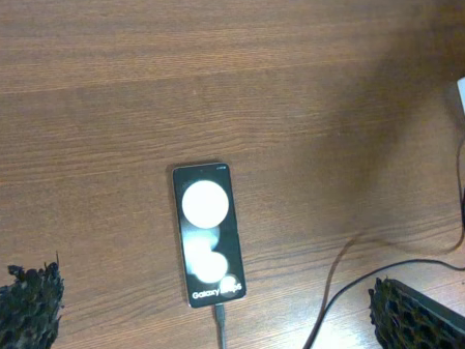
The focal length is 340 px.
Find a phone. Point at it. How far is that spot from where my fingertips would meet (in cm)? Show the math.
Where the fingertips would meet: at (220, 295), depth ≈ 9.5 cm
Phone: at (203, 180), depth ≈ 40.8 cm
Forward = object depth - fingertip depth = 40.8 - 9.5 = 31.3 cm
Right of the fingertips ≈ -2.3 cm
Down from the fingertips ≈ -2.8 cm
Distance = √(forward² + right² + down²) = √(31.3² + (-2.3)² + (-2.8)²) = 31.5 cm
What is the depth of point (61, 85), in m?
0.39
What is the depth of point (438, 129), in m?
0.52
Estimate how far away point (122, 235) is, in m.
0.38
